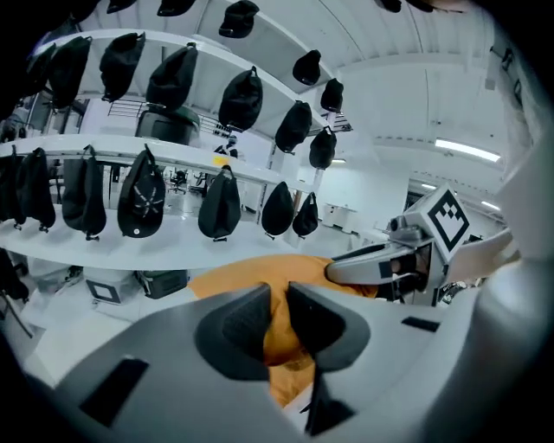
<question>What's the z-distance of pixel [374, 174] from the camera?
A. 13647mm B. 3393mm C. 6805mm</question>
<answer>B</answer>
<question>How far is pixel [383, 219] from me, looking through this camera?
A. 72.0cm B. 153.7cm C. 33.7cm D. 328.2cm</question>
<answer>D</answer>
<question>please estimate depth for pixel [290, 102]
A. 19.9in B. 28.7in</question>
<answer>A</answer>
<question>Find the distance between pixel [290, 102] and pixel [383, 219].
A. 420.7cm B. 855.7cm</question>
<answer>A</answer>
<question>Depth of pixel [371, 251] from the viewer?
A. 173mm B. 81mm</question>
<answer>A</answer>
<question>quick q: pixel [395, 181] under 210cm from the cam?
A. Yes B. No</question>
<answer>B</answer>
